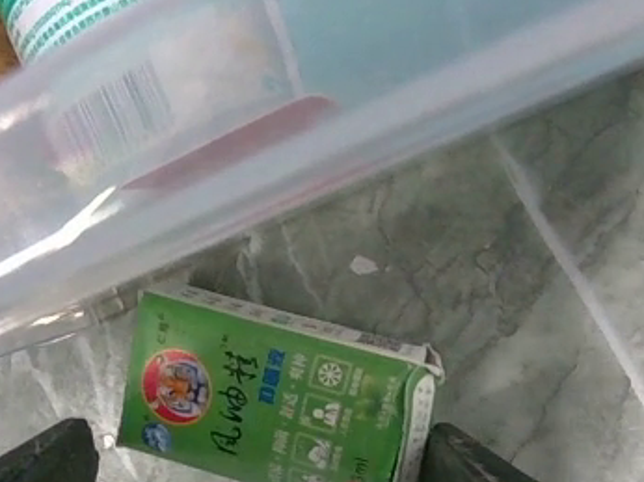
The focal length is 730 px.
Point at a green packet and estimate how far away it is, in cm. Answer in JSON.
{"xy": [268, 399], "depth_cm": 13.6}
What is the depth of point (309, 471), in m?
0.14
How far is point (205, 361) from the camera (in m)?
0.14
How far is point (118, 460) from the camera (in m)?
0.17
